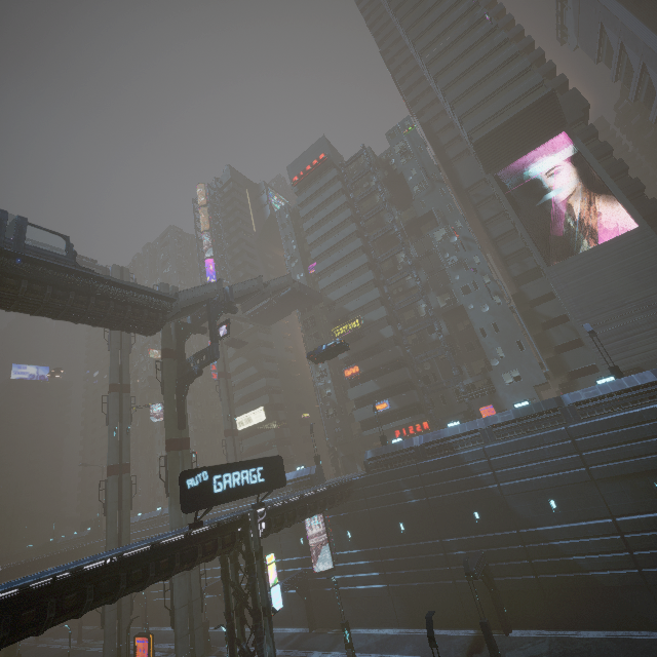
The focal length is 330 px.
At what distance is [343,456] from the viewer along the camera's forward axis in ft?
156

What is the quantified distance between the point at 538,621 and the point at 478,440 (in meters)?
12.0

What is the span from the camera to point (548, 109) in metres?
37.6

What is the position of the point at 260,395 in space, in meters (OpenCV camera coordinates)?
(-12.41, 12.22, 59.72)

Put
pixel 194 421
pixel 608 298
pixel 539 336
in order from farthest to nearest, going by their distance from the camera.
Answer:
1. pixel 194 421
2. pixel 539 336
3. pixel 608 298

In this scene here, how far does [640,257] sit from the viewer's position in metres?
32.0

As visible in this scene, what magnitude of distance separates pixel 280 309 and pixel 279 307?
75 cm

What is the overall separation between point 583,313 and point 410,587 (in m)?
30.8

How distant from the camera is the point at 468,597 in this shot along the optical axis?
25281 millimetres

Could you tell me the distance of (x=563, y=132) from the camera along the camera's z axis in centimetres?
3981

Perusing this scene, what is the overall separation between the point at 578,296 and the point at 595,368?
26.1 feet

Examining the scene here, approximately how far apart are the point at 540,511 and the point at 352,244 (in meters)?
39.0

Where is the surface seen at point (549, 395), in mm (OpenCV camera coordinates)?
(46762, 14213, 69438)

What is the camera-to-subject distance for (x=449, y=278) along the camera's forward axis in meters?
43.9

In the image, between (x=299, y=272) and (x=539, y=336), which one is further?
(x=299, y=272)

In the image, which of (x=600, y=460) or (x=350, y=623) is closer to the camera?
(x=600, y=460)

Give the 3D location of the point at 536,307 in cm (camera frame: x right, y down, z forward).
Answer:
(2450, -248, 3872)

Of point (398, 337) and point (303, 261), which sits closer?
point (398, 337)

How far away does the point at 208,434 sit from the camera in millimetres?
76688

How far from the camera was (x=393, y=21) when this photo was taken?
59.9 meters

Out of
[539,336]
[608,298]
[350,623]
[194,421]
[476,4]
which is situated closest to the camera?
[350,623]

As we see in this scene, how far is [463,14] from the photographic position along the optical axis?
45.6 meters

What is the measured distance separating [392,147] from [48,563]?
284 ft
